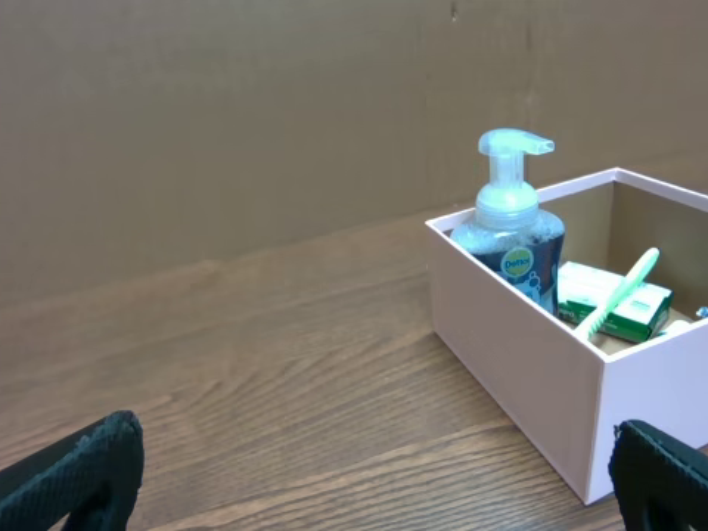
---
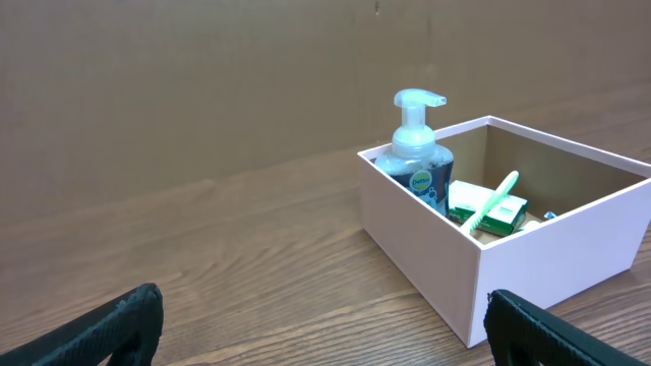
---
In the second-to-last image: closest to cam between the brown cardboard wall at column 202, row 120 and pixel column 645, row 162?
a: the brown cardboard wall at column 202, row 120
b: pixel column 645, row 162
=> a
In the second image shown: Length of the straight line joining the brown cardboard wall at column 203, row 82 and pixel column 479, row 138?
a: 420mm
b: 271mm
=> a
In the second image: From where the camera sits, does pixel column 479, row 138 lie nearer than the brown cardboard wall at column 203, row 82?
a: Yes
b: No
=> a
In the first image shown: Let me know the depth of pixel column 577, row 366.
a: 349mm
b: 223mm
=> b
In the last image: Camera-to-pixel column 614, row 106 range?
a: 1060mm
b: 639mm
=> b
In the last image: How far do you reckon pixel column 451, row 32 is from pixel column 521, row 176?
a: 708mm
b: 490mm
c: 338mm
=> c
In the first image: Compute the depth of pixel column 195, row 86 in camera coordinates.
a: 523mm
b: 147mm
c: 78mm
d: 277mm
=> a
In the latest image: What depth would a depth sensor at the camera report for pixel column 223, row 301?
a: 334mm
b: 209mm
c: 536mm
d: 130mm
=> a
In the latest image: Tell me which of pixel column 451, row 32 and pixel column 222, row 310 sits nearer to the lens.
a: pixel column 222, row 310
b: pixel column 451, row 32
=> a
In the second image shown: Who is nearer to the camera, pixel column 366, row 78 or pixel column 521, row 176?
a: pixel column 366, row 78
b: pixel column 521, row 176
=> b
